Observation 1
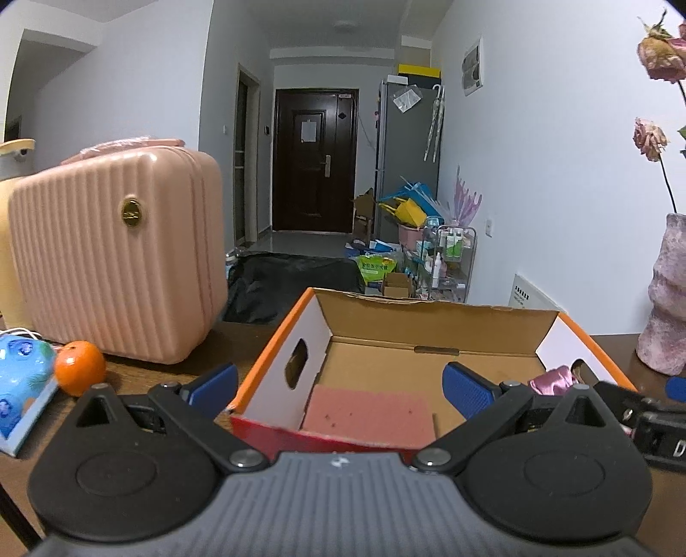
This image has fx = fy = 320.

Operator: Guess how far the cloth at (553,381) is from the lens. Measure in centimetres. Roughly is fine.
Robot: roughly 24 centimetres
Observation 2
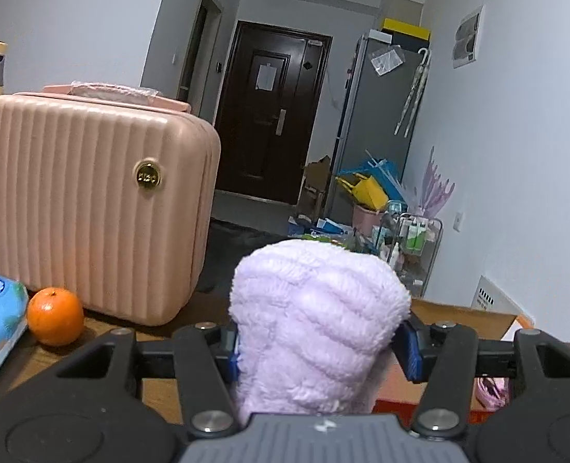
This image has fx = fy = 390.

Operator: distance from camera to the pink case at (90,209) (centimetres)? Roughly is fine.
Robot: roughly 37 centimetres
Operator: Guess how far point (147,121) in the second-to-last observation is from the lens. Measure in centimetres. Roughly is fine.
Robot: roughly 207 centimetres
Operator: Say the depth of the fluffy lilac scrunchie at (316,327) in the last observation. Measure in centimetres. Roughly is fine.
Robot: roughly 10 centimetres
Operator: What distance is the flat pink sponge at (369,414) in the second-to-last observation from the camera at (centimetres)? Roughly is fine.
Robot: roughly 24 centimetres
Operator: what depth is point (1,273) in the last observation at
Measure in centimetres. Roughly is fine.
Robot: roughly 39 centimetres
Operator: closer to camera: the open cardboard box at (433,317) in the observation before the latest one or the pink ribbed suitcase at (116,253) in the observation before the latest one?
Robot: the pink ribbed suitcase
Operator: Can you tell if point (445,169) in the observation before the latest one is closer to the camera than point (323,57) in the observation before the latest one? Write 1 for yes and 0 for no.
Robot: 1
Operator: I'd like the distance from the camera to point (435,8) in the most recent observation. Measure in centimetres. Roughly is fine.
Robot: roughly 264 centimetres
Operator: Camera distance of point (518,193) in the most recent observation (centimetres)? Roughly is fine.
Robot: roughly 124 centimetres
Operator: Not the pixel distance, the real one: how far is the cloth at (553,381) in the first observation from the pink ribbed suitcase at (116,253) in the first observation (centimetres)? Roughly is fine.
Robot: roughly 43 centimetres
